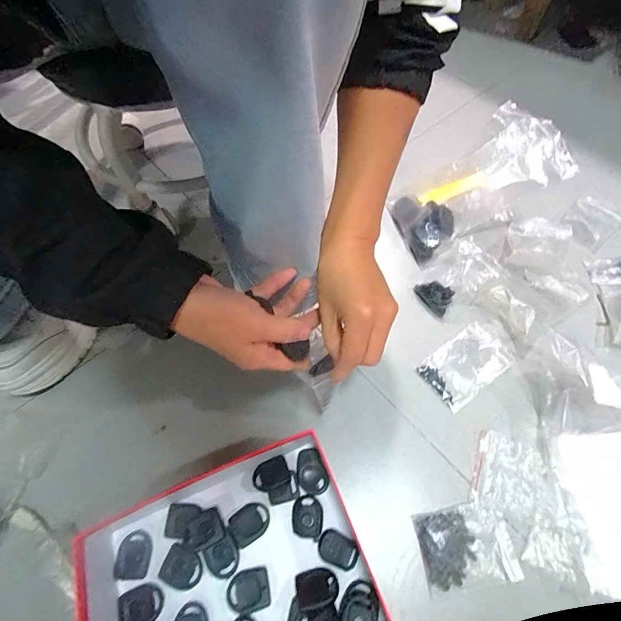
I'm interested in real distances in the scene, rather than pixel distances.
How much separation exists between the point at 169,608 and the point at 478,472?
330 millimetres

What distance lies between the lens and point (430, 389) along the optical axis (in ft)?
1.371

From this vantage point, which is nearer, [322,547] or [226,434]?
[322,547]

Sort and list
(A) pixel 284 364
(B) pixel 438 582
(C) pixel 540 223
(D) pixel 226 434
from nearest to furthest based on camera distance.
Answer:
(A) pixel 284 364
(B) pixel 438 582
(D) pixel 226 434
(C) pixel 540 223

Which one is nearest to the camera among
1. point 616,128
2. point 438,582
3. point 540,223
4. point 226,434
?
point 438,582

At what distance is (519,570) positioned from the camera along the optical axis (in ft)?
1.083

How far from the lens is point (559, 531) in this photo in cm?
33.9

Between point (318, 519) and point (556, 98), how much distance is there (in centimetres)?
91.0

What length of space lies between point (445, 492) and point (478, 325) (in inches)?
8.13

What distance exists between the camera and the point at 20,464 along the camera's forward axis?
1.234 ft

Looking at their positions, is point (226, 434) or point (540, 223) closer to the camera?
point (226, 434)

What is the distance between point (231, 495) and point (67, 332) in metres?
0.274

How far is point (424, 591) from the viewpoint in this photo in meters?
0.326

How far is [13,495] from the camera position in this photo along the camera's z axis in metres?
0.364

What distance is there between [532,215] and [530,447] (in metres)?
0.343

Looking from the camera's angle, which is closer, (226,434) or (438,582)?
(438,582)

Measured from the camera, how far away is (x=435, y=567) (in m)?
0.333

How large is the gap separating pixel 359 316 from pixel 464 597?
0.290 m

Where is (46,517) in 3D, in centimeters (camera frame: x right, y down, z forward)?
(-27.4, 21.5, 35.9)

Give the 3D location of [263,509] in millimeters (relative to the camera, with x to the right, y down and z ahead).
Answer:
(-48, 206, 358)

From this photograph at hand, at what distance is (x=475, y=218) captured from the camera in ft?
1.758

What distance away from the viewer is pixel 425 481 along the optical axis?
0.370 meters

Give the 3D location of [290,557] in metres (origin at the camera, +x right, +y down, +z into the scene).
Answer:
(-0.019, 0.242, 0.339)
